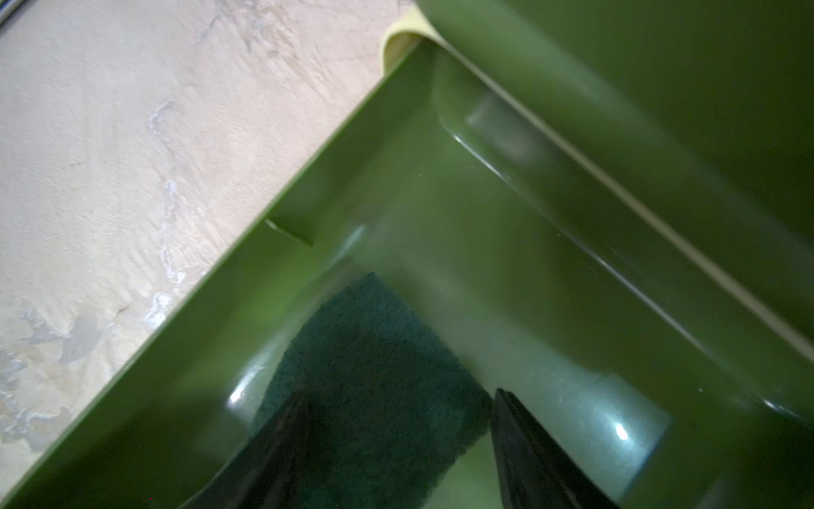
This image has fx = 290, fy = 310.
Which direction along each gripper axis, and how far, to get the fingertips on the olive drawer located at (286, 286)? left: 4.8 cm, then up: 2.4 cm, then forward: 3.6 cm
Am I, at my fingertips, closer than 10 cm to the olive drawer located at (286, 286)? yes
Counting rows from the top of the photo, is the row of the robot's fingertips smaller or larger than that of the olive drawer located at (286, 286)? larger
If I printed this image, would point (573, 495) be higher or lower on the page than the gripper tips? lower
